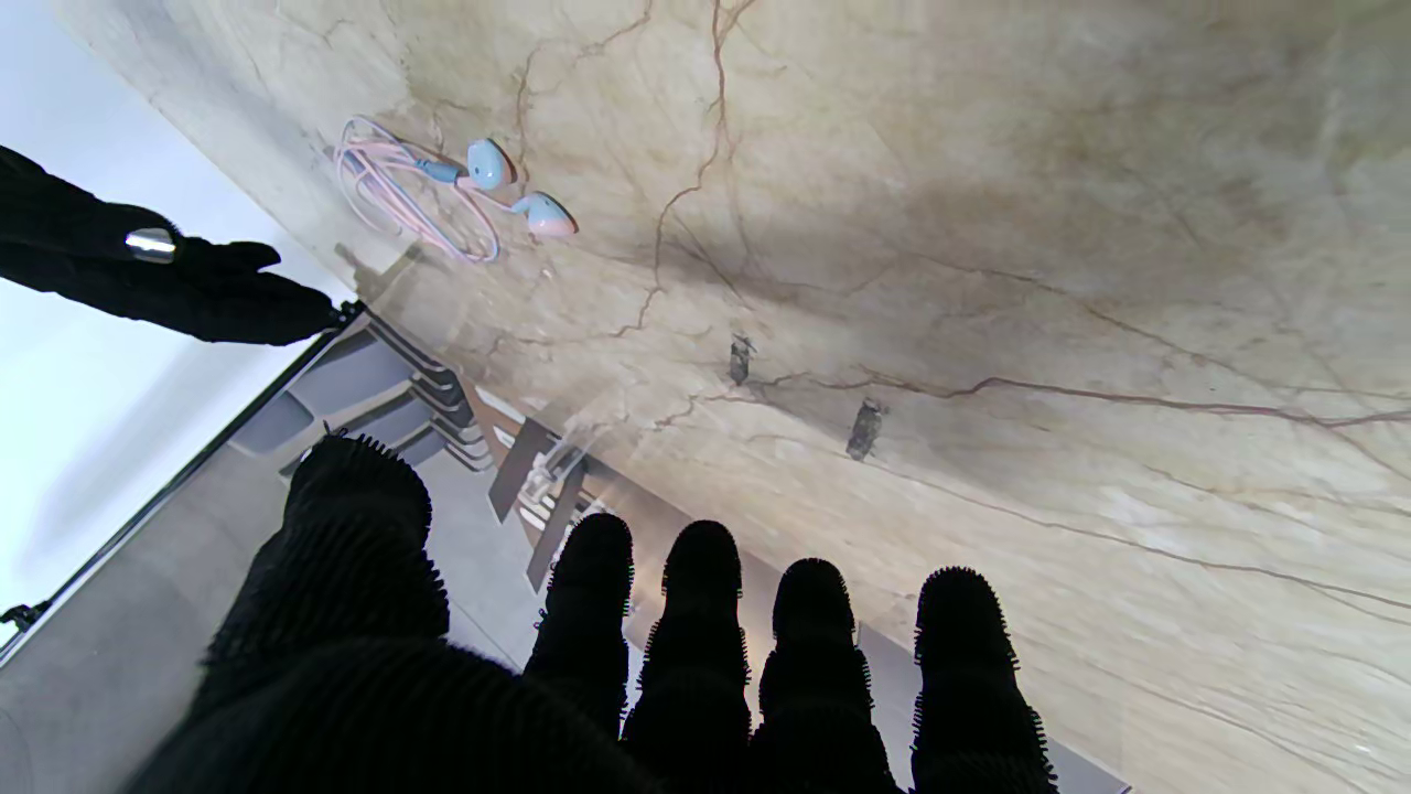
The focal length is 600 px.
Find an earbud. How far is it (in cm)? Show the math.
Location: (551, 222)
Opposite edges: (523, 196), (562, 235)
Size in the image = sqrt((562 - 523)^2 + (235 - 196)^2) = 55 px
Physical size ≈ 2.1 cm
Depth = focal length * physical size / size in the image = 600 * 2.1 / 55 = 22.9 cm
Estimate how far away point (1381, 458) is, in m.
0.102
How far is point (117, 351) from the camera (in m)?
1.275
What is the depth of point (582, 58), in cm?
15.0
